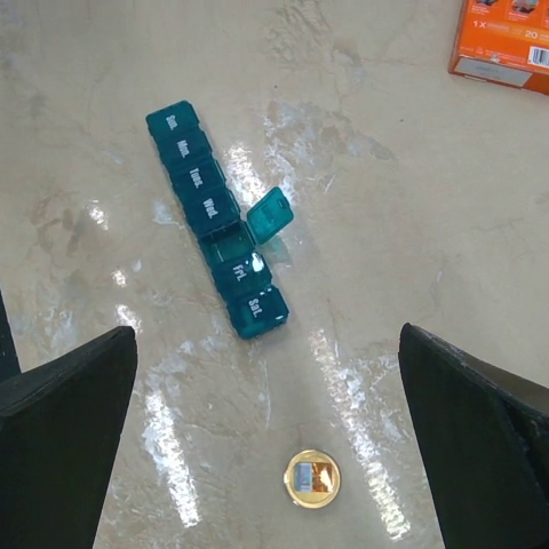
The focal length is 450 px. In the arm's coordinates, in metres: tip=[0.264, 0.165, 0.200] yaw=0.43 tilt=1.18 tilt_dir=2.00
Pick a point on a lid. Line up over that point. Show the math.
Lid: pixel (270, 214)
Spot straight below the gripper: (272, 382)
Error right in the image ≈ -0.001 m
Error up in the image ≈ 0.115 m
Image right, in the arm's axes = (cos(yaw), sin(yaw)) = (cos(0.43), sin(0.43)) = (0.909, 0.417)
Image up, in the arm's axes = (-sin(yaw), cos(yaw)) = (-0.417, 0.909)
Move = error right × image right + error up × image up = -0.001 × (0.909, 0.417) + 0.115 × (-0.417, 0.909) = (-0.049, 0.104) m
New position = tip + move = (0.264, 0.165) + (-0.049, 0.104) = (0.215, 0.269) m
Length of the move = √((-0.049)² + 0.104²) = 0.115 m
Already lined up (within 0.02 m)? 0.115 ≥ 0.02, so no
